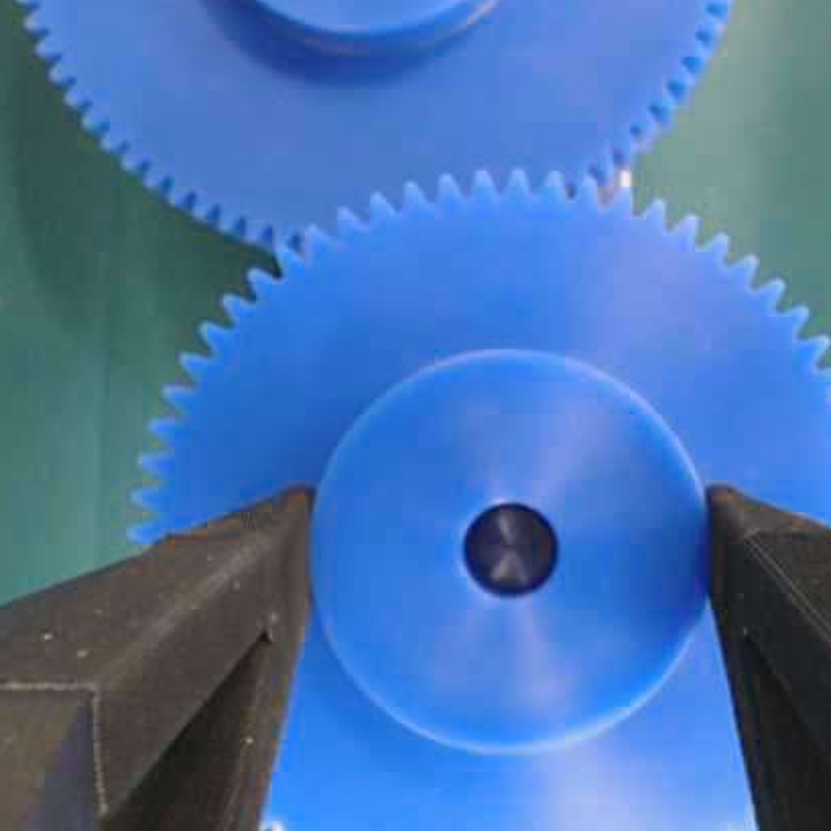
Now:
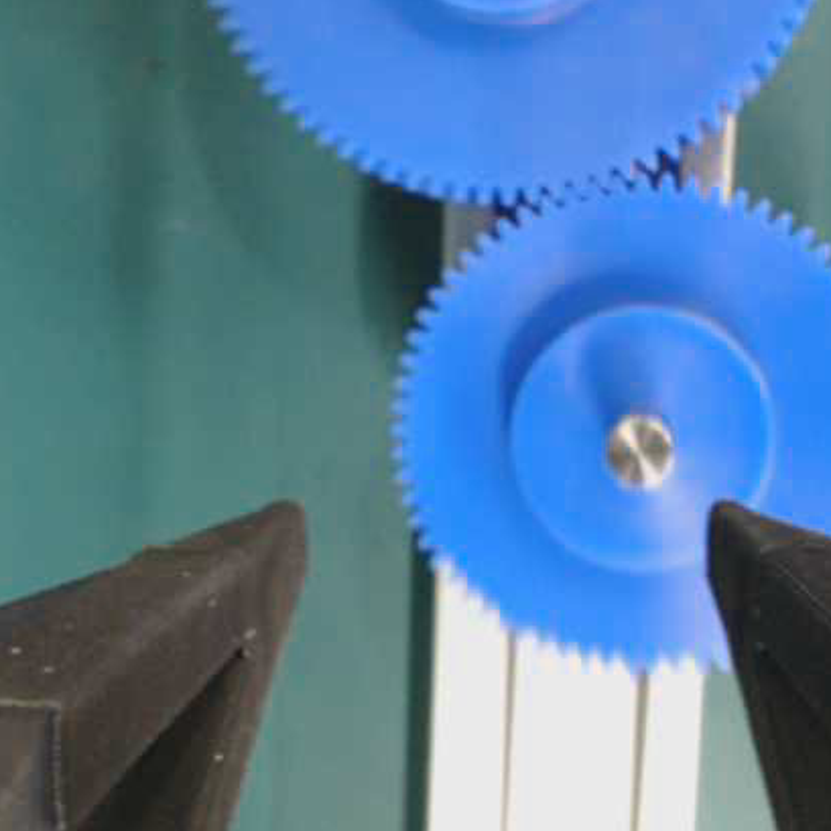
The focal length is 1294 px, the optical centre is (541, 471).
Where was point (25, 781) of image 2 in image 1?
on the gripper
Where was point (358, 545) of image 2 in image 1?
hidden
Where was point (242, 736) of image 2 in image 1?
on the gripper
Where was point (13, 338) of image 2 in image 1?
out of view
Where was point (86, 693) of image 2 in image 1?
on the gripper
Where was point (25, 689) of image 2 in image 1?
on the gripper
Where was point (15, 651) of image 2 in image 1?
on the gripper
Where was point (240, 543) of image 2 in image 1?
on the gripper
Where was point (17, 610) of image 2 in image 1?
on the gripper
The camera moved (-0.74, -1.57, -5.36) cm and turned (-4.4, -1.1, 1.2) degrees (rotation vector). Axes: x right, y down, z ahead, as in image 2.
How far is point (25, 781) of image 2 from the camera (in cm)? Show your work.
Match in image 1: it moves with the camera, so can't triangulate
Depth by eye ≈ 9.3 cm
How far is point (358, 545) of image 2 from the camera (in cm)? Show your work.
Match in image 1: hidden, so can't triangulate
Depth by eye ≈ 29.9 cm
